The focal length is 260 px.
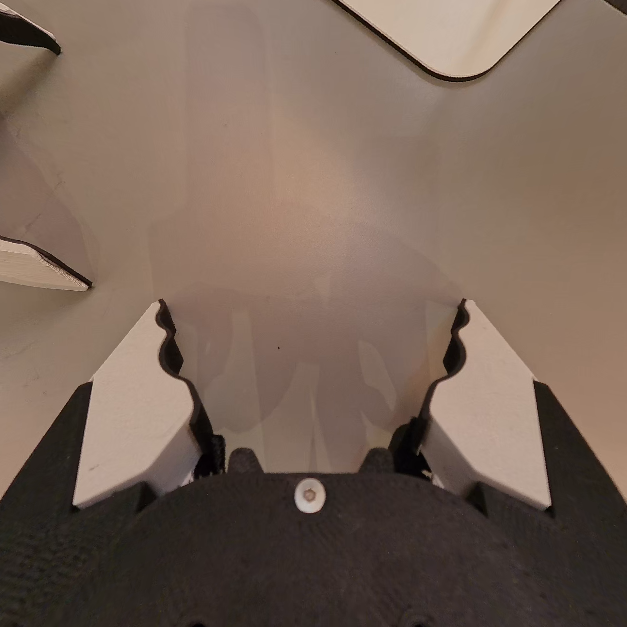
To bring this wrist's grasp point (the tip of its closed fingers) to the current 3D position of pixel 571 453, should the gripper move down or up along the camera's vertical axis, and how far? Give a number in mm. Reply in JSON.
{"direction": "down", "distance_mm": 47}

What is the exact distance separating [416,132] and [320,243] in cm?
8.6

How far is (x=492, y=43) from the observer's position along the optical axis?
159mm

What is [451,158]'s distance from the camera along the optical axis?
0.482 feet

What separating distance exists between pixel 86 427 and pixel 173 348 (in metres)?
0.035

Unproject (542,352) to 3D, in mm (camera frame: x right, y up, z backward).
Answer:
(115, -19, -132)

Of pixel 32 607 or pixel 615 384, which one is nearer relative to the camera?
pixel 32 607

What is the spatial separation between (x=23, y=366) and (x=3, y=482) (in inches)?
2.17

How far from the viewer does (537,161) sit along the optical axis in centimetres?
14.8

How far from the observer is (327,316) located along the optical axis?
13.6 cm

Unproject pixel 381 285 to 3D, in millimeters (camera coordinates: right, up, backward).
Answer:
(35, 15, -138)

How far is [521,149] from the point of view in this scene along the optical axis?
0.149 meters

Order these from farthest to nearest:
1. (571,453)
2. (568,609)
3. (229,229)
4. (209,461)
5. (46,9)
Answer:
(46,9)
(229,229)
(209,461)
(571,453)
(568,609)

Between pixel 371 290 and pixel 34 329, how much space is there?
0.178 metres

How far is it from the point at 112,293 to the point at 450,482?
16.8 centimetres

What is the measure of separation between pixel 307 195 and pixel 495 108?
120 millimetres

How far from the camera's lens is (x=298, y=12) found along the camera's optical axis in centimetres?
16.7

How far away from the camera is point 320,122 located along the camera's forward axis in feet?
0.504

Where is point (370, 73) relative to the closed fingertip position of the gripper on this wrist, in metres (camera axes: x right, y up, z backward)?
(0.034, 0.131, -0.007)

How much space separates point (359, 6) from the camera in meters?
0.166

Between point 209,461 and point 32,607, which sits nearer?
point 32,607

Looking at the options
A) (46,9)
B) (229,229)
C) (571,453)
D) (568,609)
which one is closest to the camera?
(568,609)

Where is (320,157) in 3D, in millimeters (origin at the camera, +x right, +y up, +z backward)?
(4, 89, -150)

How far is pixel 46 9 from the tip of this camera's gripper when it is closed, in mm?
253

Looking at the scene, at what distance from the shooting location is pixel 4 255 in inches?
4.41

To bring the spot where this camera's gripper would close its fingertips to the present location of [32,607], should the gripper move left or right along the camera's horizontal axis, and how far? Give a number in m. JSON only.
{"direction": "left", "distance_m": 0.043}

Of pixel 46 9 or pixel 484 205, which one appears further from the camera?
pixel 46 9
